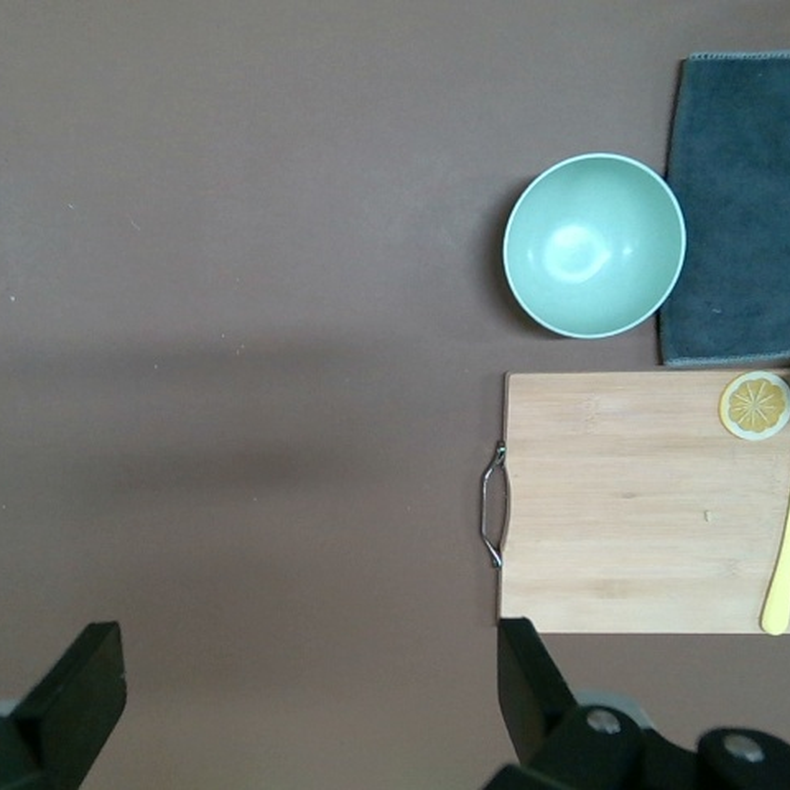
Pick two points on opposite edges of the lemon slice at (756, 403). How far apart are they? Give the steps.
Physical size ≈ 5.8 cm
Opposite edges: (756, 371), (756, 440)
Apparent size = 440 - 371 = 69 px
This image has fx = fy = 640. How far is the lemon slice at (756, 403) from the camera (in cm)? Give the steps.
Distance = focal length × physical size / apparent size = 640 × 5.8 / 69 = 53.8 cm
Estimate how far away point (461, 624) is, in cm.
57.7
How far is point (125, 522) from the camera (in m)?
0.572
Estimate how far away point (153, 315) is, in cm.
53.8
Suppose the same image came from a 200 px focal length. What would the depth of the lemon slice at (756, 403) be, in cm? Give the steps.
Distance = focal length × physical size / apparent size = 200 × 5.8 / 69 = 16.8 cm
